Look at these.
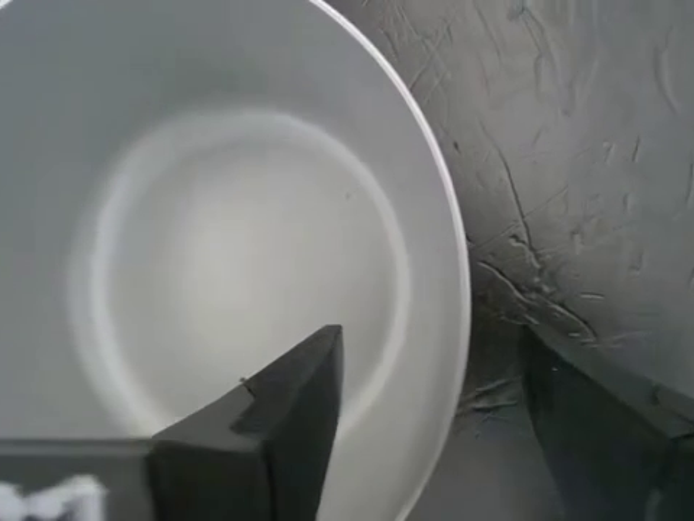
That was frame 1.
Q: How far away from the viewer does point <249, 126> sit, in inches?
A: 6.8 inches
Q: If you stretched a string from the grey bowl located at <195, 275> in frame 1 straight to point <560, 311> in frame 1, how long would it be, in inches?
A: 5.1 inches
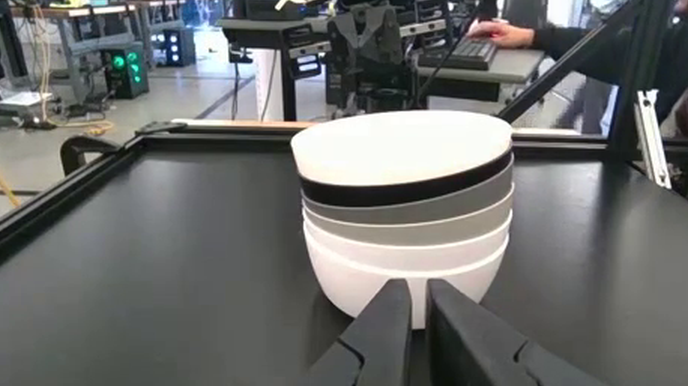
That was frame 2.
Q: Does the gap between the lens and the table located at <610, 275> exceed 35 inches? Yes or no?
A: no
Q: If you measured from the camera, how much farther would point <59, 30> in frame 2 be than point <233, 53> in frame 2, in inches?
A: 113.8 inches
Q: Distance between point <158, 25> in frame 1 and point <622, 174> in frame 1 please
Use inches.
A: 5.7 inches
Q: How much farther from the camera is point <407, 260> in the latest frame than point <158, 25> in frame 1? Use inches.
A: 6.1 inches
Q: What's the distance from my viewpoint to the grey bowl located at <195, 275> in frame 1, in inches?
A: 7.1 inches
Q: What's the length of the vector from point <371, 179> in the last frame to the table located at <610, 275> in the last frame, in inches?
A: 10.1 inches
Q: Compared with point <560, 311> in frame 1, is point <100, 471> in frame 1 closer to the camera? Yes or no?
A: yes
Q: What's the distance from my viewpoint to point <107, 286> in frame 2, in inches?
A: 15.9 inches
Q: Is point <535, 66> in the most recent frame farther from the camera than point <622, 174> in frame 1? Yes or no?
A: yes
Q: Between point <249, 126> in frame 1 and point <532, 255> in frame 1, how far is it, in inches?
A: 4.3 inches
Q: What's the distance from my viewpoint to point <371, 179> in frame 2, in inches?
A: 11.7 inches
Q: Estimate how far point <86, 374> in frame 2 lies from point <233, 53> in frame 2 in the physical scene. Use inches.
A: 47.6 inches
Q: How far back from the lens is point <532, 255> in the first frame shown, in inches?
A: 5.7 inches
